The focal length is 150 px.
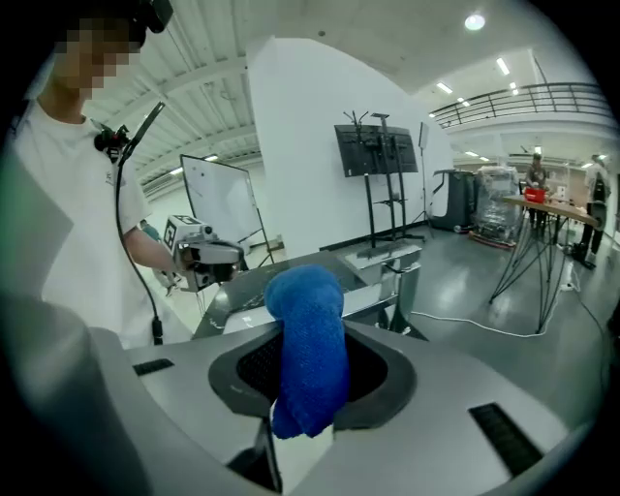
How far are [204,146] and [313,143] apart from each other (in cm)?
242.6

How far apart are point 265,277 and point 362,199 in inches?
75.54

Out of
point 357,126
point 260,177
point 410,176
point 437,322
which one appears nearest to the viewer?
point 437,322

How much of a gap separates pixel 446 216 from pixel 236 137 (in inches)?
163.48

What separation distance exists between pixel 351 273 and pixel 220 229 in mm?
1302

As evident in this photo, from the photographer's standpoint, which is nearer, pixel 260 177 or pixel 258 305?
pixel 258 305

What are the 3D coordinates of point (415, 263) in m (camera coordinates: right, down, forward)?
(0.139, 0.016, 0.176)

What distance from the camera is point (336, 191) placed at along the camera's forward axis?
186.4cm

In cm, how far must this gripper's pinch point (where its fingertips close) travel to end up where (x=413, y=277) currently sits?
16.2

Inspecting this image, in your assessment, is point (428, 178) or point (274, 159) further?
point (428, 178)

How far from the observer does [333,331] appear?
0.071 m

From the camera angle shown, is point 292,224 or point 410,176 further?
point 410,176

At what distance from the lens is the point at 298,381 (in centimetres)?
6.7

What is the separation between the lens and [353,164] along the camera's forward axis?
1633 mm

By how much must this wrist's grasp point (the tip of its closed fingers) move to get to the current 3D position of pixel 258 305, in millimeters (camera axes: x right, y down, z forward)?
(-151, 104, 286)

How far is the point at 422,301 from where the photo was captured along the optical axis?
3.000 ft

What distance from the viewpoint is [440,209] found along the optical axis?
6.619 ft

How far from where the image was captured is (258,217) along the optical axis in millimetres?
2088

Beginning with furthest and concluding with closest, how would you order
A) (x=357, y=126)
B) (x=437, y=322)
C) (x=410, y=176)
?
(x=410, y=176) > (x=357, y=126) > (x=437, y=322)

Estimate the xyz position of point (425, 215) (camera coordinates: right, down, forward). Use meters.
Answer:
(2.090, -0.659, 2.290)

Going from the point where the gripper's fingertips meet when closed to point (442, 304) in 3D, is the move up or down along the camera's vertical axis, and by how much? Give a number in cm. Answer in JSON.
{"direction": "down", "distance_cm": 33.8}

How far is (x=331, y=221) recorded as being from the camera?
2014 mm

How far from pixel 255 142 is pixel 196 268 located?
408.0 centimetres

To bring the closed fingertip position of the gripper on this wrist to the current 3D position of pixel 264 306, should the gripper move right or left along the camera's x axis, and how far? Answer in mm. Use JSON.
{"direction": "left", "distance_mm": 131}

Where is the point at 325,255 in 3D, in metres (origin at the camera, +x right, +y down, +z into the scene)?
(0.053, 0.020, 0.654)

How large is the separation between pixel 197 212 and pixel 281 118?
0.937 meters

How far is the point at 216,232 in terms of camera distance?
1.191 meters
